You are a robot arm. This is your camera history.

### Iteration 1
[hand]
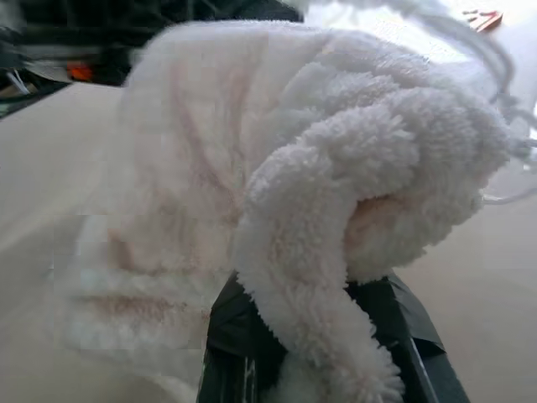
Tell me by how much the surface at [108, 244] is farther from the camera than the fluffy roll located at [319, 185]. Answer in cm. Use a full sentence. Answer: In this image, the surface at [108, 244] is behind the fluffy roll located at [319, 185] by roughly 5.5 cm.

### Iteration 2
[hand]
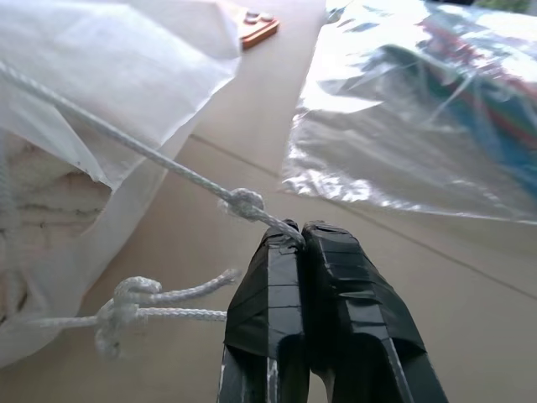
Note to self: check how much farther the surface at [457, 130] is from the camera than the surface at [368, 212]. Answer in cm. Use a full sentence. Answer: The offset in depth of the surface at [457, 130] relative to the surface at [368, 212] is 3.9 cm.
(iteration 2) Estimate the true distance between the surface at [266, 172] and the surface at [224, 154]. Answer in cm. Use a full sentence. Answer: The surface at [266, 172] and the surface at [224, 154] are 3.2 cm apart.
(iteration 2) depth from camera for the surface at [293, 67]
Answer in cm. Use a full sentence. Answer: Relative to the camera, the surface at [293, 67] sits at a depth of 31.3 cm.

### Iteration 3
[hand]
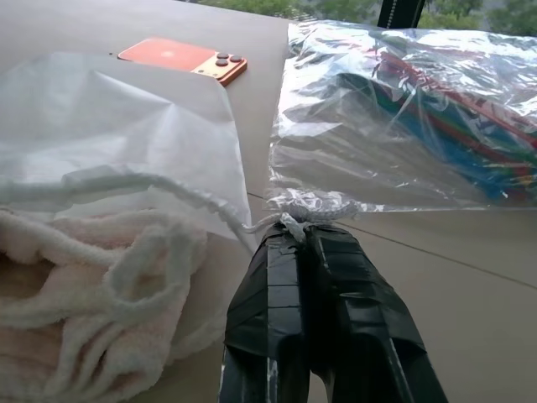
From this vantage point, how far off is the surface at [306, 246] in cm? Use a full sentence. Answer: Looking through the camera, the surface at [306, 246] is about 8.0 cm away.
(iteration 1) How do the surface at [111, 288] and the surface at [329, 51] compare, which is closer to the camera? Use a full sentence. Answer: In the depth comparison of the surface at [111, 288] and the surface at [329, 51], the closer one is the surface at [329, 51].
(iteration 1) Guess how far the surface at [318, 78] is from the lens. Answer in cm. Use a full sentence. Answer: By my estimate, the surface at [318, 78] is 7.0 cm from the camera.
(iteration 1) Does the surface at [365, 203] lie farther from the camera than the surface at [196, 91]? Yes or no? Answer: No.
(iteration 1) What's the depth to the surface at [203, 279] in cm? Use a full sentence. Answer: The surface at [203, 279] lies at roughly 9.8 cm from the camera.
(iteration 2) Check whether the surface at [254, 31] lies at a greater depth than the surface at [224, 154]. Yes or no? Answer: Yes.
